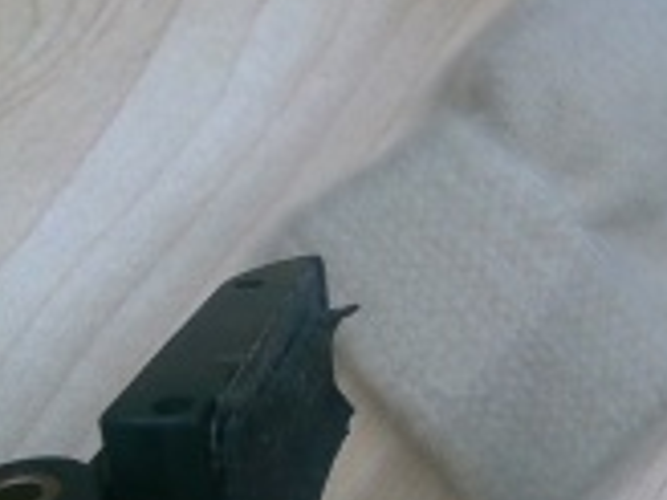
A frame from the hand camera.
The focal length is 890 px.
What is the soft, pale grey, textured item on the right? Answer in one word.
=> Fabric
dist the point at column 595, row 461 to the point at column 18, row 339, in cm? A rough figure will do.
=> 11cm
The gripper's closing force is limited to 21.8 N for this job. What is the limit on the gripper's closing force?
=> The closing force is limited to 21.8 N.
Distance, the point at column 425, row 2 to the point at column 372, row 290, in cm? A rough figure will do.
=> 8cm
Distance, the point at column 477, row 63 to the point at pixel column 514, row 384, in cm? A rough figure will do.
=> 7cm
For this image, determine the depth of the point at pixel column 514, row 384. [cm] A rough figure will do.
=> 16cm
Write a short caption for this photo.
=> Gripper over a pale wooden surface
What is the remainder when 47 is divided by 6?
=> The remainder is 5
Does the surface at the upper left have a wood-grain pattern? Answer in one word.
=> Yes
